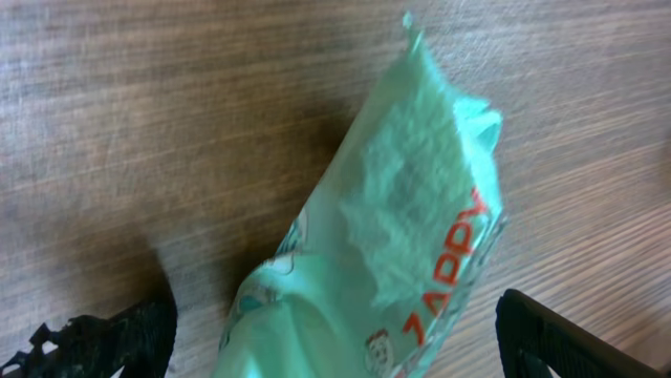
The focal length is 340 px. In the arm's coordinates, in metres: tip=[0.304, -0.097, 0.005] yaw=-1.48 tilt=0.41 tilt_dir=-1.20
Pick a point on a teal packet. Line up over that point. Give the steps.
Teal packet: at (348, 308)
Spot straight below the gripper: (332, 310)
Error right in the picture ≈ -0.002 m
Error up in the picture ≈ 0.011 m
Picture right, in the arm's axes = (cos(yaw), sin(yaw)) = (cos(-1.48), sin(-1.48)) = (0.091, -0.996)
Picture up, in the arm's axes = (-sin(yaw), cos(yaw)) = (0.996, 0.091)
Move = error right · picture right + error up · picture up = -0.002 · (0.091, -0.996) + 0.011 · (0.996, 0.091) = (0.011, 0.003) m
New position = tip + move = (0.304, -0.097) + (0.011, 0.003) = (0.315, -0.094) m
Length of the move = √(0.011² + 0.003²) = 0.011 m
Lined up before the move (within 0.02 m)? 0.011 < 0.02, so yes
